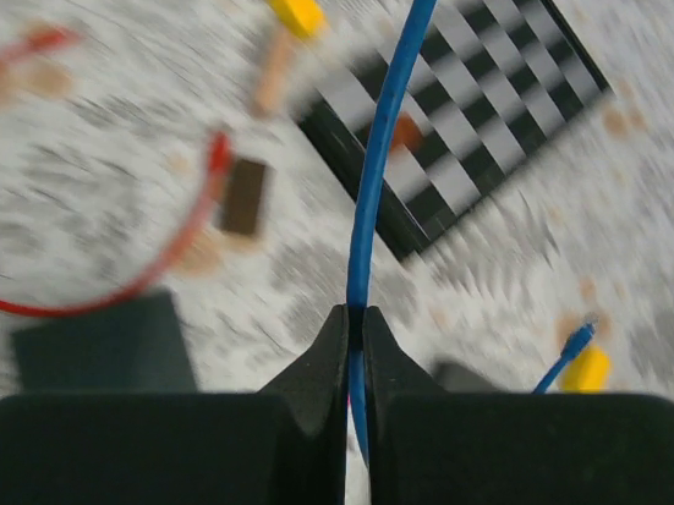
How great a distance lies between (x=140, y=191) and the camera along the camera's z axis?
392 mm

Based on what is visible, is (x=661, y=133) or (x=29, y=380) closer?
(x=29, y=380)

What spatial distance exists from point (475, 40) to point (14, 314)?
43.9 centimetres

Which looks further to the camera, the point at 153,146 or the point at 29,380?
the point at 153,146

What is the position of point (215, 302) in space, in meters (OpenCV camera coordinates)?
(-0.089, 0.037, 0.396)

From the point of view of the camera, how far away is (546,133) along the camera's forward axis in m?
0.50

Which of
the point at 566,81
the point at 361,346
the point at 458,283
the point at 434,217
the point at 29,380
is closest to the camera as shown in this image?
the point at 361,346

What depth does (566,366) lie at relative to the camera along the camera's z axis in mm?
497

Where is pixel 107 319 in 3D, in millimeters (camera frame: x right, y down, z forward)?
(-148, 43, 348)

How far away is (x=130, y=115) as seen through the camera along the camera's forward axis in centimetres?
40.1

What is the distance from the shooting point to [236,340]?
39.6 centimetres

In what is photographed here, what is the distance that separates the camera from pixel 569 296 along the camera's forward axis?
1.694 feet

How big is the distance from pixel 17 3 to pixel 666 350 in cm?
67.5

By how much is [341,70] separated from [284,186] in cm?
10.6

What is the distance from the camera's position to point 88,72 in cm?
39.6

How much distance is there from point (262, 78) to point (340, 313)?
344 mm

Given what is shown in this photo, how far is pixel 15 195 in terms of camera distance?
1.193 feet

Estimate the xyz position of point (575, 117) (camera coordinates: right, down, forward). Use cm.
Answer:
(24.2, -13.7, 51.7)

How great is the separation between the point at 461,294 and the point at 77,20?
1.250 feet

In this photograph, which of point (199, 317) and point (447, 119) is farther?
point (447, 119)

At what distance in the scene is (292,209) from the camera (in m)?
0.43

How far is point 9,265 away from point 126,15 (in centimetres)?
20.9

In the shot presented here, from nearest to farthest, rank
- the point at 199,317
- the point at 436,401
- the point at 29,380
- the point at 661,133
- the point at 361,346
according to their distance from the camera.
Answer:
the point at 436,401 < the point at 361,346 < the point at 29,380 < the point at 199,317 < the point at 661,133
